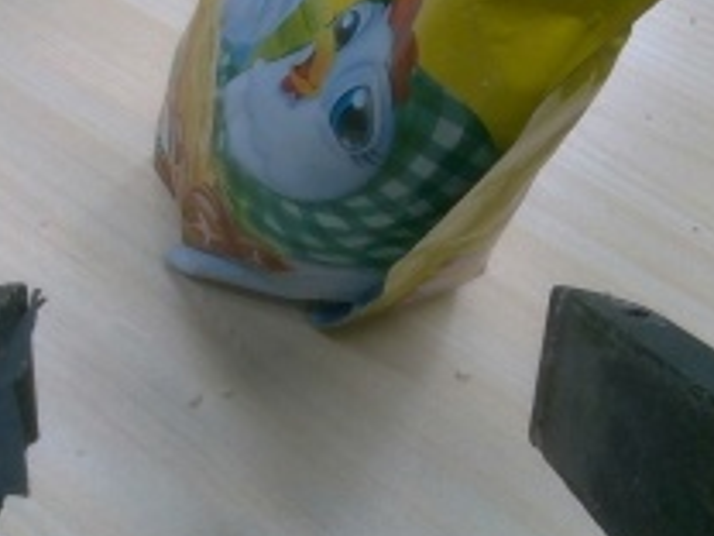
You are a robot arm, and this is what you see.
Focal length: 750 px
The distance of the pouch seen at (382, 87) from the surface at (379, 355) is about 3.4 inches.
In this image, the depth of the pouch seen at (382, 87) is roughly 4.0 inches.
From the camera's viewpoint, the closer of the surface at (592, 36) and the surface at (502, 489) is the surface at (592, 36).
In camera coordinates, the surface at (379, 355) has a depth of 6.9 inches.
